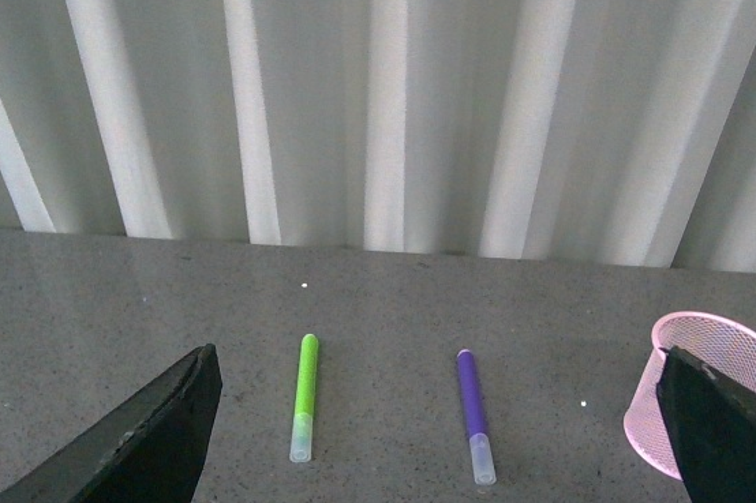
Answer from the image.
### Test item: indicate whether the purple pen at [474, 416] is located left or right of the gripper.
right

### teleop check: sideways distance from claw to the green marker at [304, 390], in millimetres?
left 76 millimetres

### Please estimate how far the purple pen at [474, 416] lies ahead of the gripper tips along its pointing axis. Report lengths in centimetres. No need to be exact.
24 centimetres

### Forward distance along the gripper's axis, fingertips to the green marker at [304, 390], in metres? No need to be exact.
0.26 metres

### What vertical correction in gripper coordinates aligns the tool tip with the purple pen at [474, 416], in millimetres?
down 269 millimetres

